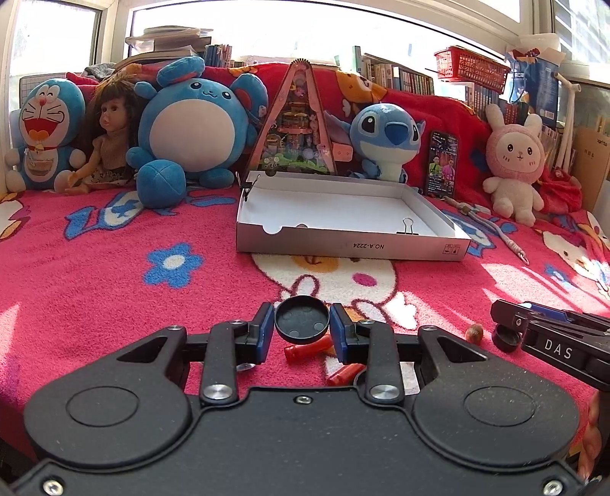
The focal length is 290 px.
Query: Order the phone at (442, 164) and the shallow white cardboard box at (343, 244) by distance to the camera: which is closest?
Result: shallow white cardboard box
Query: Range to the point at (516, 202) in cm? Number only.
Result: 54.4
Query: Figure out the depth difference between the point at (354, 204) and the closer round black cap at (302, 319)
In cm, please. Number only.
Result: 32.7
